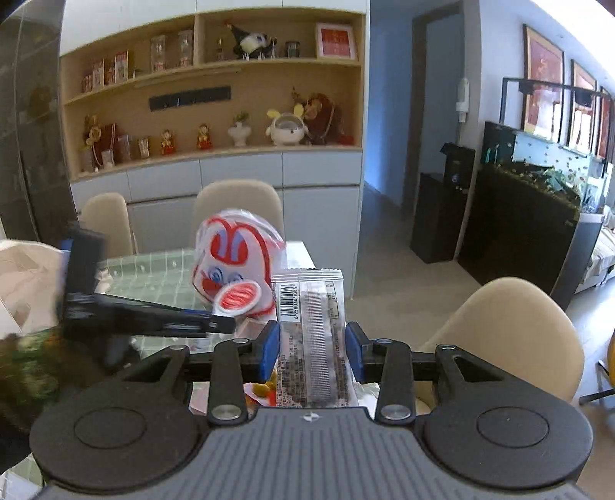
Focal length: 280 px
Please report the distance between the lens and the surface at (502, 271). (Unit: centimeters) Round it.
Roughly 178 cm.
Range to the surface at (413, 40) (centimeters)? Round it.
Roughly 211 cm.
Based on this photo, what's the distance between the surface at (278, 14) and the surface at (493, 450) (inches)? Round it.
Roughly 67 in.
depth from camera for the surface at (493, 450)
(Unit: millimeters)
Roughly 37 mm.
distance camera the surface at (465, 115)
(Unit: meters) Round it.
Roughly 1.90 m.
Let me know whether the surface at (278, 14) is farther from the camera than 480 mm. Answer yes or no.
Yes.
